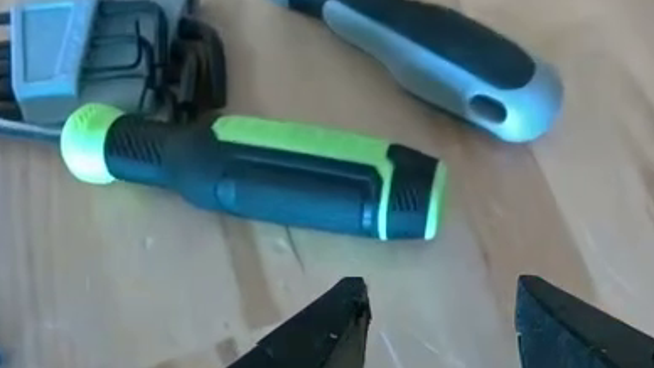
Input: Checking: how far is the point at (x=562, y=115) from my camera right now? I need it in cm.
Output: Close to 16.8 cm.
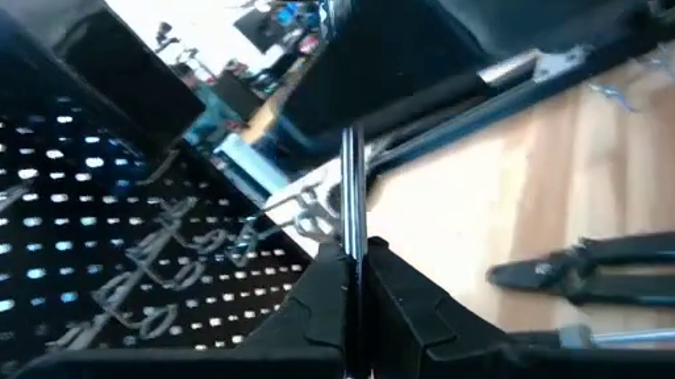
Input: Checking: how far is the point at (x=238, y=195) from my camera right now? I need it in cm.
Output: Close to 40.2 cm.
